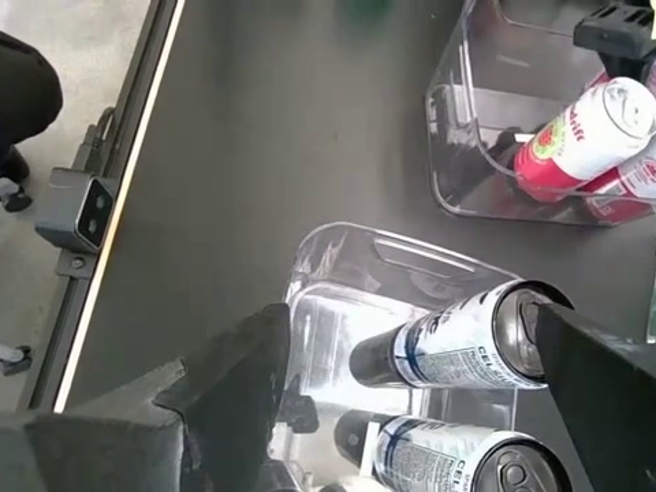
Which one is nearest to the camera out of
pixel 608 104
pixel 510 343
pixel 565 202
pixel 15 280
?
pixel 510 343

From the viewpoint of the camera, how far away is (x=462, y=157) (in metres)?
0.35

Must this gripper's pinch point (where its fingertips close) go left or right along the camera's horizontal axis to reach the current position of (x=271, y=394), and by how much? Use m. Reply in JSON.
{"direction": "left", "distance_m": 0.033}

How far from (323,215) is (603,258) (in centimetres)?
29.2

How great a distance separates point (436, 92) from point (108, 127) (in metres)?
0.29

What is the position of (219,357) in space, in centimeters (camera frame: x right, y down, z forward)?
(-1.8, 1.9, 7.7)

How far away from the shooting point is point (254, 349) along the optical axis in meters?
0.08

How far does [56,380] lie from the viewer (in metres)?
0.32

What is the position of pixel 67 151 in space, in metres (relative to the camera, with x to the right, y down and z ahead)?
(-0.642, -0.236, 1.163)

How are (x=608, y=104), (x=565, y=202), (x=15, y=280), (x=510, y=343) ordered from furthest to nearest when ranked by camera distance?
(x=15, y=280), (x=565, y=202), (x=608, y=104), (x=510, y=343)

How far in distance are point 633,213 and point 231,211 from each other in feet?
1.20

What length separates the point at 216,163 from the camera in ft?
1.25

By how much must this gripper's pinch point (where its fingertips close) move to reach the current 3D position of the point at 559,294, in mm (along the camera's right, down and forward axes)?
(101, 7, 115)

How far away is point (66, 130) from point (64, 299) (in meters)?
1.02

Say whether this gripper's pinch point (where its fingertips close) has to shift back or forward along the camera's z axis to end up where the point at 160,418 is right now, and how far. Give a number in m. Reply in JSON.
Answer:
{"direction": "back", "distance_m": 0.049}

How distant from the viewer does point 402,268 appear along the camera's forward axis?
1.033 feet

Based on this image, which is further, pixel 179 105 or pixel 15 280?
pixel 15 280

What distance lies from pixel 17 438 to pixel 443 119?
40.0 cm

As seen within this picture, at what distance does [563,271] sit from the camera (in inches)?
16.30

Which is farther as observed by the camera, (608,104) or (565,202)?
(565,202)

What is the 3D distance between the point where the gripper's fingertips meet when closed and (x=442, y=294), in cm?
24.7

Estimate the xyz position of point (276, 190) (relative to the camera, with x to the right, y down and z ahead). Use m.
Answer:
(-0.042, -0.047, 0.385)

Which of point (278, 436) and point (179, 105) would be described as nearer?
point (278, 436)

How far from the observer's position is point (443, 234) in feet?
1.32

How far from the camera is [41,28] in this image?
1258 mm

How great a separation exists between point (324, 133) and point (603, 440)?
367 mm

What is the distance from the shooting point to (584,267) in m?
0.42
